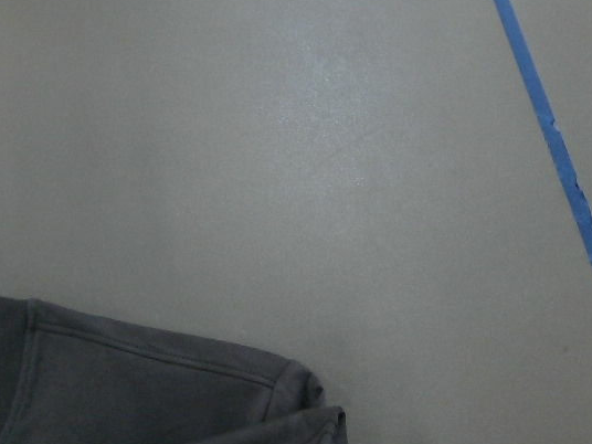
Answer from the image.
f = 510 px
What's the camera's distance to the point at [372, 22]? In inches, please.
12.9 inches

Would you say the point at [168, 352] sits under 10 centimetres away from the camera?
no

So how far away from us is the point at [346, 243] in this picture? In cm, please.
27.9 centimetres

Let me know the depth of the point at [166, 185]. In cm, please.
28.8 centimetres

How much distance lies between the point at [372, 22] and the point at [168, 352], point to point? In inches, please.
9.2 inches

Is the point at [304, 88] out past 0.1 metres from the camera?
yes

